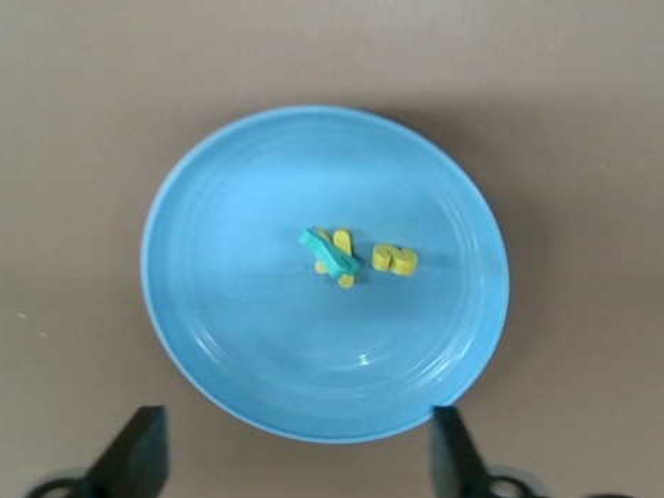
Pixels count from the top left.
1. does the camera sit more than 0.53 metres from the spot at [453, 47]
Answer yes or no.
No
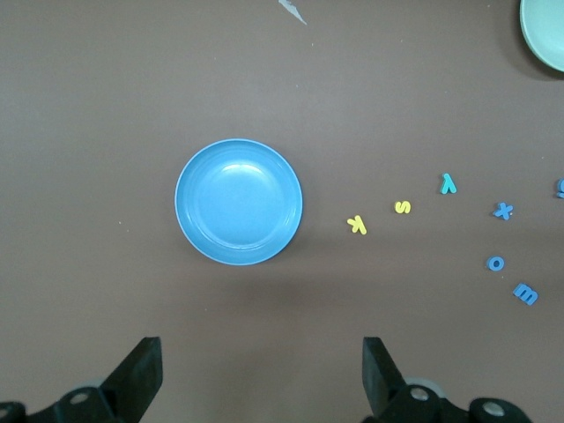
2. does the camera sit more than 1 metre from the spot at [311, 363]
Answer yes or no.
No
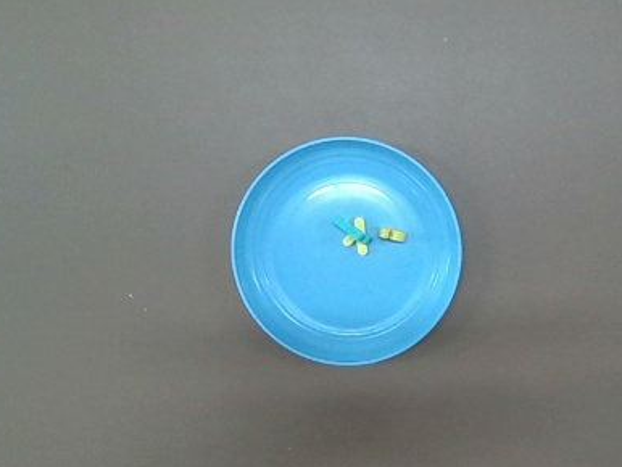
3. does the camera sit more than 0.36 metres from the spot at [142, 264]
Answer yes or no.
Yes
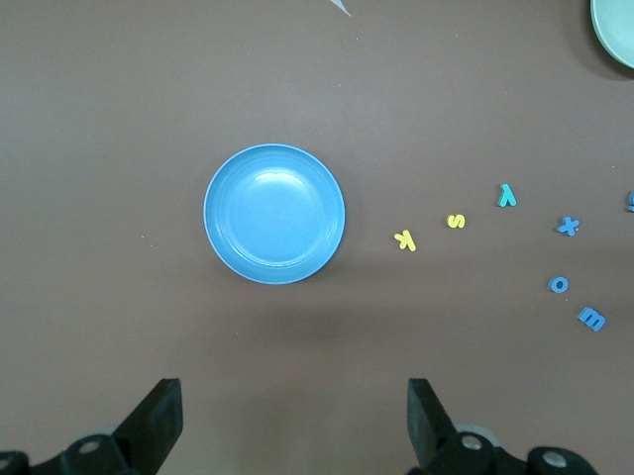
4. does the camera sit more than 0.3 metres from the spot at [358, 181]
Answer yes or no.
Yes
